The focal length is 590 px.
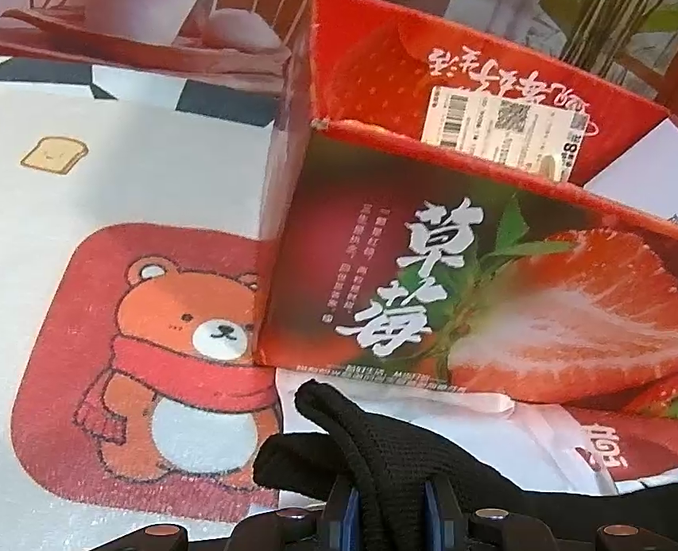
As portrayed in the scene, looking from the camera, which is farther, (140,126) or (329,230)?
(140,126)

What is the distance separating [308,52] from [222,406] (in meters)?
0.17

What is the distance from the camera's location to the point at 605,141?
446 millimetres

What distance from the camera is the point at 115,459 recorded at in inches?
8.81

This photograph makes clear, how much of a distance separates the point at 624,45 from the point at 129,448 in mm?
663

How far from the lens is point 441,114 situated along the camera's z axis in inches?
17.01

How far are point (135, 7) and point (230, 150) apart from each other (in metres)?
0.30

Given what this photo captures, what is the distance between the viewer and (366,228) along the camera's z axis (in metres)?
0.23

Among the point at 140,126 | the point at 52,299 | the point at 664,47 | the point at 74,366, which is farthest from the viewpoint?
the point at 664,47

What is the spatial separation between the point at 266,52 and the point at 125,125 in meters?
0.27

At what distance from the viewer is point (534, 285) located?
25.1 cm

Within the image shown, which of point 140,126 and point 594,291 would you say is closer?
point 594,291

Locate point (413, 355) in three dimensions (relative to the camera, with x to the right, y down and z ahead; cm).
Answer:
(3.5, 3.8, 27.9)

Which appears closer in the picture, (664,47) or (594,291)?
(594,291)

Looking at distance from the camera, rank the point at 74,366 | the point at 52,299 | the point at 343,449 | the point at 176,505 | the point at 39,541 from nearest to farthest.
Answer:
1. the point at 343,449
2. the point at 39,541
3. the point at 176,505
4. the point at 74,366
5. the point at 52,299

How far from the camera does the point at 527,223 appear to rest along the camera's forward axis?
23.0cm

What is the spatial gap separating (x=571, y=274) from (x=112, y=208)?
260mm

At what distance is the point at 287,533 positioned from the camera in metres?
0.10

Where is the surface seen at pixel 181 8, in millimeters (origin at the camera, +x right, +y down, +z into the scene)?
(-174, -294, 589)

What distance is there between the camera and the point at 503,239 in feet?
0.77

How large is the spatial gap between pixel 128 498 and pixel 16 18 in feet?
1.99

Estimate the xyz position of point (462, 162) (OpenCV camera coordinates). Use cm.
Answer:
(4.5, -4.2, 21.3)

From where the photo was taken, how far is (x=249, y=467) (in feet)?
0.78
